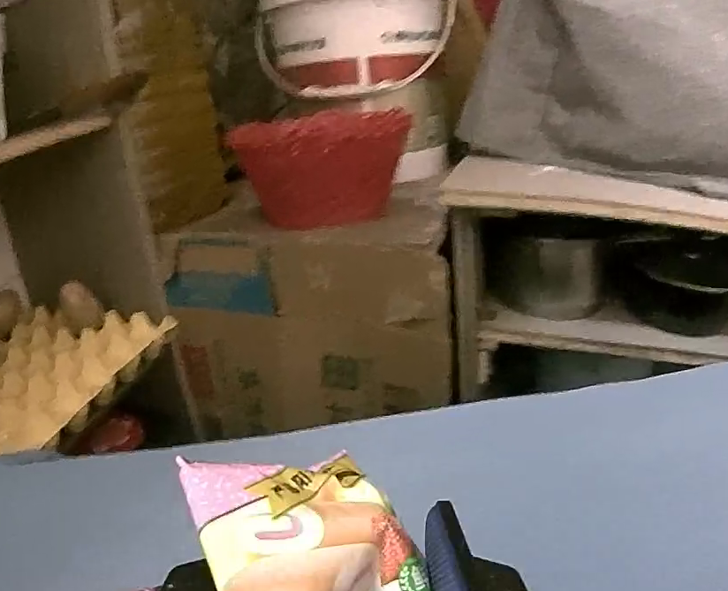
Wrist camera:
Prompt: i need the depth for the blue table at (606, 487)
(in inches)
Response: 10.4in

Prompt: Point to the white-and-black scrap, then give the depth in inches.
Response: I don't see the white-and-black scrap anywhere in the frame.

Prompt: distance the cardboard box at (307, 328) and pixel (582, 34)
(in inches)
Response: 20.3in

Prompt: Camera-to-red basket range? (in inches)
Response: 24.0in

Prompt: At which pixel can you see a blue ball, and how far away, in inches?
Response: The camera can't see the blue ball from here.

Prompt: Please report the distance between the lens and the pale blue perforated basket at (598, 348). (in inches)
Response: This photo doesn't show any pale blue perforated basket.

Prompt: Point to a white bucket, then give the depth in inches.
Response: (354, 27), 28.5in

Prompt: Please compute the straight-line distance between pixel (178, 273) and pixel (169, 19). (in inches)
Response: 15.2in

